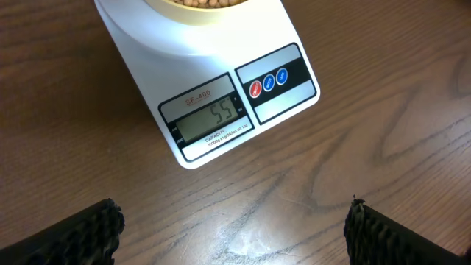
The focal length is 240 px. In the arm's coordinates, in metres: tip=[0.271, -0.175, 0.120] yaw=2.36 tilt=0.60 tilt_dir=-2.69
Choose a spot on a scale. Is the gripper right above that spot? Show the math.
Scale: pixel (220, 66)
Going straight down, the gripper lands at: (205, 184)
Gap right in the picture ≈ 0.008 m
Gap up in the picture ≈ 0.103 m
Picture right, in the arm's axes = (cos(yaw), sin(yaw)) = (cos(2.36), sin(2.36)) = (-0.710, 0.704)
Picture up, in the arm's axes = (-sin(yaw), cos(yaw)) = (-0.704, -0.710)
Move = gap right × picture right + gap up × picture up = 0.008 × (-0.710, 0.704) + 0.103 × (-0.704, -0.710) = (-0.078, -0.067) m
Target = tip + move = (0.271, -0.175) + (-0.078, -0.067) = (0.193, -0.242) m
Distance to move = √((-0.078)² + (-0.067)²) = 0.103 m
Lined up (within 0.02 m)? 0.103 ≥ 0.02, so no
